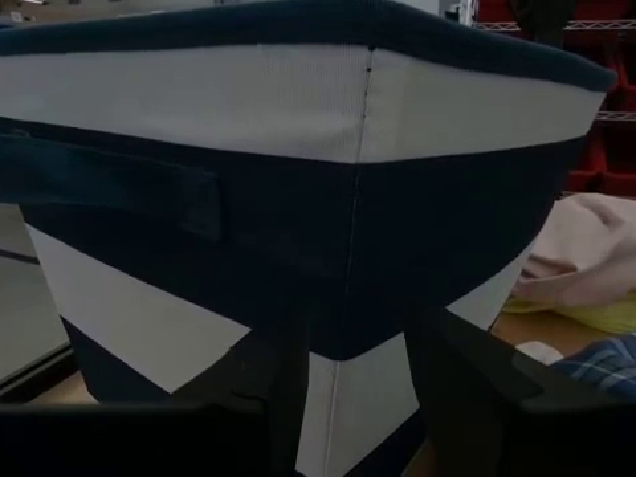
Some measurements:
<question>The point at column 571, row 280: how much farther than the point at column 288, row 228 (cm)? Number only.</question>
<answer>30.9</answer>
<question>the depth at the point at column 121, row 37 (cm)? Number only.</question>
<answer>12.6</answer>
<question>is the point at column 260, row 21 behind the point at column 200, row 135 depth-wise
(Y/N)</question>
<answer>N</answer>
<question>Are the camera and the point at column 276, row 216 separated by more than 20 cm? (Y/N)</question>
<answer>N</answer>
